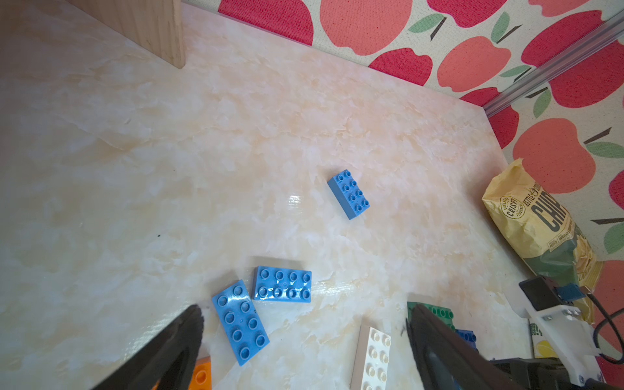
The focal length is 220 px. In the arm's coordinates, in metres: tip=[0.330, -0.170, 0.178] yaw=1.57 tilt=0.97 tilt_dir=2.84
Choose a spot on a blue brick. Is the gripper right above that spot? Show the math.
Blue brick: at (248, 337)
Where the gripper would land: (250, 306)
Error right in the image ≈ 0.001 m
Error up in the image ≈ -0.026 m
Image right, in the arm's axes = (cos(yaw), sin(yaw)) = (cos(1.57), sin(1.57)) = (0.001, 1.000)
Image up, in the arm's axes = (-sin(yaw), cos(yaw)) = (-1.000, 0.001)
Move = error right × image right + error up × image up = 0.001 × (0.001, 1.000) + (-0.026) × (-1.000, 0.001) = (0.026, 0.001) m
Goal = tip + move = (0.330, -0.170) + (0.026, 0.001) = (0.356, -0.169) m
Length of the move = √(0.026² + 0.001²) = 0.026 m
Lined up (within 0.02 m)? 0.026 ≥ 0.02, so no
